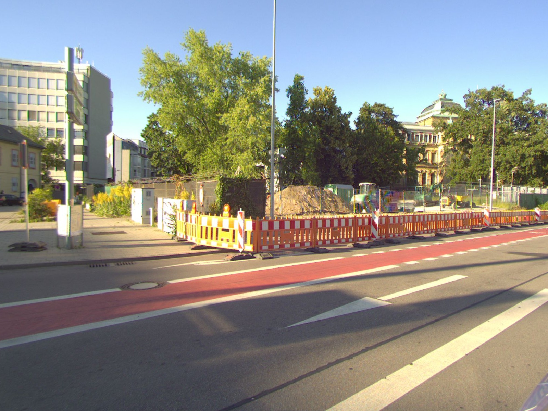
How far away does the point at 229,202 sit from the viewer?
1582 cm

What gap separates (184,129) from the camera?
5215 centimetres

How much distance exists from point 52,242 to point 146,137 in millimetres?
43398

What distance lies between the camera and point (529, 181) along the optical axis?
190ft

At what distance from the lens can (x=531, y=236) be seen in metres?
15.1

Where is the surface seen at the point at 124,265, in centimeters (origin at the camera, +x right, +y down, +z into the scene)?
(-364, 140, 849)

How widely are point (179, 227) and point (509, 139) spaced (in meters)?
67.6

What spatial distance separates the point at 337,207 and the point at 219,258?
57.9 feet

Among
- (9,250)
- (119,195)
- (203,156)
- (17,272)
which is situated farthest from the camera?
(203,156)

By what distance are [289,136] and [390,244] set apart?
36.2m

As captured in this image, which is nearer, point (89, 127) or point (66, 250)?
point (66, 250)

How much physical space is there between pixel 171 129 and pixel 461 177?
6598 centimetres

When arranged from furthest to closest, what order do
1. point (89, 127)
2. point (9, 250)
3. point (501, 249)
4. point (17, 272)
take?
point (89, 127) > point (501, 249) > point (9, 250) > point (17, 272)

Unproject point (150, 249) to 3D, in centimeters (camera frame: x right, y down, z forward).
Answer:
(-368, 126, 1038)

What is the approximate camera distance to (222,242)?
10.4m

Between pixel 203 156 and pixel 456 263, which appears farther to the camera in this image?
pixel 203 156

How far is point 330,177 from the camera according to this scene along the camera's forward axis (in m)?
49.7

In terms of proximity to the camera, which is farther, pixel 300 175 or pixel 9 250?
pixel 300 175

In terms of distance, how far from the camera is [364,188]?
26.9m

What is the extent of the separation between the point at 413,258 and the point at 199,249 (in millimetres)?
6219

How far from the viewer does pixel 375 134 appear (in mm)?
51981

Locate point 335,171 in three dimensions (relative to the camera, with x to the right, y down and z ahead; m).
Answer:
(9.16, -4.94, 50.42)

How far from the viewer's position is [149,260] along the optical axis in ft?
30.3
